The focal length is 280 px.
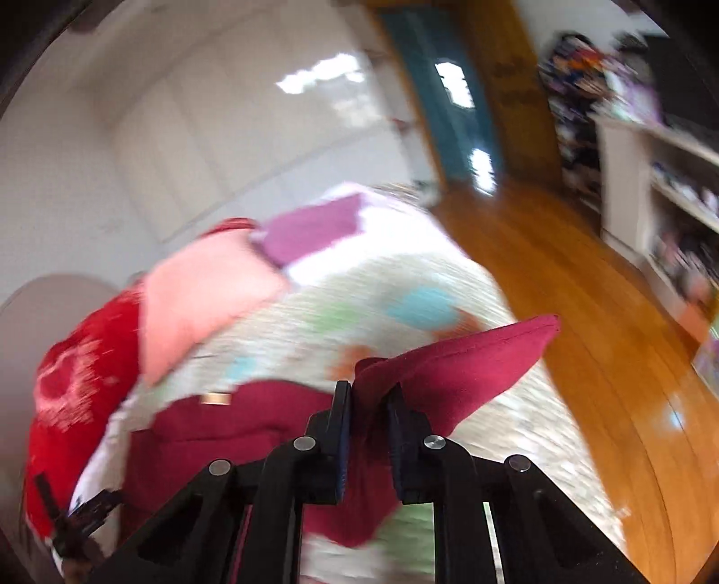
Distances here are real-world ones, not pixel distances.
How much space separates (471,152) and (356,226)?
2615 millimetres

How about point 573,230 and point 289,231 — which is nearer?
point 289,231

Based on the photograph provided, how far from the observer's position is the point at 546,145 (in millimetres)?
1535

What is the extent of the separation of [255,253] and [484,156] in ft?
9.551

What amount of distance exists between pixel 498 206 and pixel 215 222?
2192 mm

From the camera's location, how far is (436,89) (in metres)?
2.026

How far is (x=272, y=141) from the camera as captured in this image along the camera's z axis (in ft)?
5.170

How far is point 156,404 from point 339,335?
425 mm

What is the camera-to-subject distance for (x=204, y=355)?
0.501m

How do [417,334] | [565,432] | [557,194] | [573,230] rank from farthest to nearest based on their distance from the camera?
1. [557,194]
2. [573,230]
3. [417,334]
4. [565,432]

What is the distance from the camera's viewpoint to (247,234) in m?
0.729

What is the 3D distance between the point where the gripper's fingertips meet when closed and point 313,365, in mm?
234

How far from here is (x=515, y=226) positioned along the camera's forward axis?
1506 mm

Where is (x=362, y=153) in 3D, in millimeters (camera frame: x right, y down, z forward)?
(13, -1148, 1696)

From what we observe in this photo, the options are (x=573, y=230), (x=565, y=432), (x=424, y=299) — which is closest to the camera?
(x=565, y=432)

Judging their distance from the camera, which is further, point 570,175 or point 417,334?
point 570,175

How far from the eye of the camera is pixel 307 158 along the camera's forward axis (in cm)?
167.9

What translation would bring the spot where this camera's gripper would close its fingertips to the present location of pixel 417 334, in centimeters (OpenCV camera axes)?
(6.8, -1.7, 20.6)

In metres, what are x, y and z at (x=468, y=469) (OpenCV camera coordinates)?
(0.028, 0.039, 0.061)

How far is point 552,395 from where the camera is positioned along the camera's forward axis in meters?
0.226

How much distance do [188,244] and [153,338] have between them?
6.194 ft

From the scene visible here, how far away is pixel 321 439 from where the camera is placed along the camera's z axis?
0.079 m

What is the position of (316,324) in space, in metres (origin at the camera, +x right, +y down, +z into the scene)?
(-0.068, 0.009, 0.424)

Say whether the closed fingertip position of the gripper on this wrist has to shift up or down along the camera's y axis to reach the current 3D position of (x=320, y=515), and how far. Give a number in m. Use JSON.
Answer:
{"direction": "down", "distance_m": 0.120}

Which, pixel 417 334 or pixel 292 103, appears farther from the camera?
pixel 292 103

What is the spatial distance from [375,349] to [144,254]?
7.754 ft

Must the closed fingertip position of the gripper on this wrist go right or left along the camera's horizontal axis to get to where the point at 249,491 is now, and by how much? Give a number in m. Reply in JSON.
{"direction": "left", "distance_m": 0.032}
